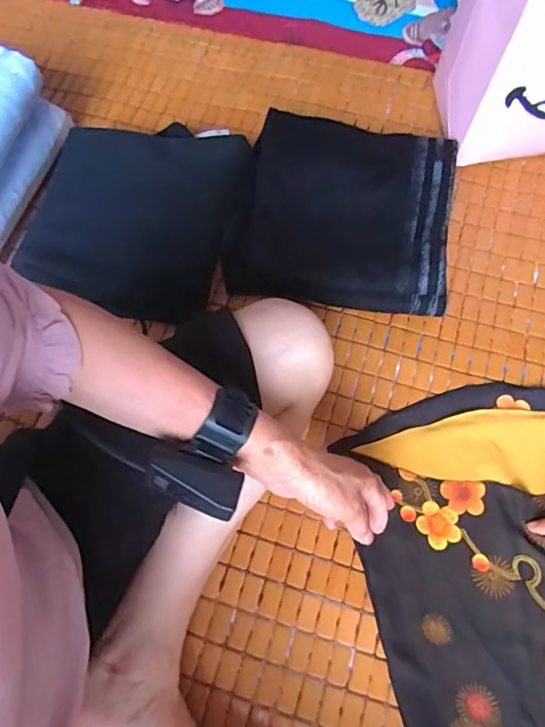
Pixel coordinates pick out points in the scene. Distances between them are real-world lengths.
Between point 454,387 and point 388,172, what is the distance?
0.28m

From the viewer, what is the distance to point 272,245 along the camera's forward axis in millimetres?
565

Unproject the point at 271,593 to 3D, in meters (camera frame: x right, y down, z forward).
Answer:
(-0.001, 0.233, 0.479)

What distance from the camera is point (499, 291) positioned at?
597mm

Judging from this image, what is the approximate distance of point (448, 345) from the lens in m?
0.57

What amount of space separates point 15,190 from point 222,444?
1.559 ft

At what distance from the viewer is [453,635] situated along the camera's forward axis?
463mm

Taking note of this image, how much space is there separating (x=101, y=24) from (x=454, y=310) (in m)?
0.74

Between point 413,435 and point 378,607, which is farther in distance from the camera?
point 413,435

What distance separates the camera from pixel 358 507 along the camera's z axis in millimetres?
383

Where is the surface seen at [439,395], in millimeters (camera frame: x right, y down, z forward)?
(194, 37, 546)

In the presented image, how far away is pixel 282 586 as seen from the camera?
0.48m

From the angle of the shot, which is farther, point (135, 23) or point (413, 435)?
point (135, 23)

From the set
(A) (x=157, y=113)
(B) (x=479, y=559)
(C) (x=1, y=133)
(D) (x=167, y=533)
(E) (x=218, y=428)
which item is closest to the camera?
(E) (x=218, y=428)

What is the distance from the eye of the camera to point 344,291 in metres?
0.56

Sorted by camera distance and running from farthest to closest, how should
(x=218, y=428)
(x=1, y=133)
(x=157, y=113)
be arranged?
(x=157, y=113)
(x=1, y=133)
(x=218, y=428)

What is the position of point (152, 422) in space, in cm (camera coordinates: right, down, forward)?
(-8.8, 4.4, 34.8)

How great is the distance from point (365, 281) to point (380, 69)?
0.40 metres

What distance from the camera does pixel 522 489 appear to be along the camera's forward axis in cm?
50.4

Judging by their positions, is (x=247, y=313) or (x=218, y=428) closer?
(x=218, y=428)

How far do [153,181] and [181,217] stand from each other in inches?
2.64

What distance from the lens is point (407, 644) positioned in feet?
1.51

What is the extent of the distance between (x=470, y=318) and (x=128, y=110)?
58.7 cm
